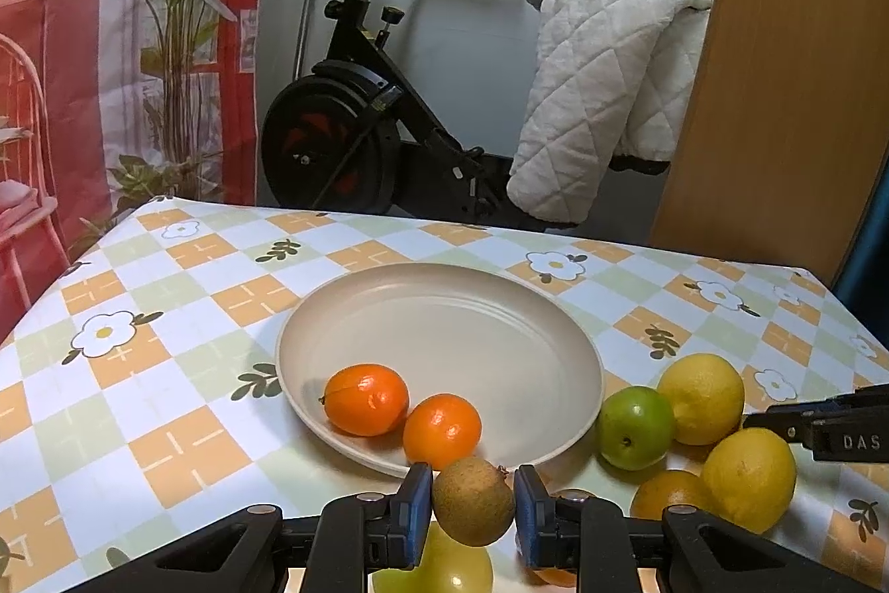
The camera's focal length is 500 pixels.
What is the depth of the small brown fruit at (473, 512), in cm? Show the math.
Real span: about 2.7 cm
Edge pixels: (473, 456), (473, 546)
Apparent span = 546 - 456 = 90 px
Depth = focal length * real span / apparent span = 500 * 2.7 / 90 = 15.0 cm
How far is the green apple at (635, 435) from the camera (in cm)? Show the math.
Real span: about 4.6 cm
Edge pixels: (635, 386), (635, 470)
Apparent span = 470 - 386 = 84 px
Depth = focal length * real span / apparent span = 500 * 4.6 / 84 = 27.4 cm
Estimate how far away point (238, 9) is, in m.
0.744
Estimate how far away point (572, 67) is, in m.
0.727
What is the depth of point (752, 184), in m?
0.605
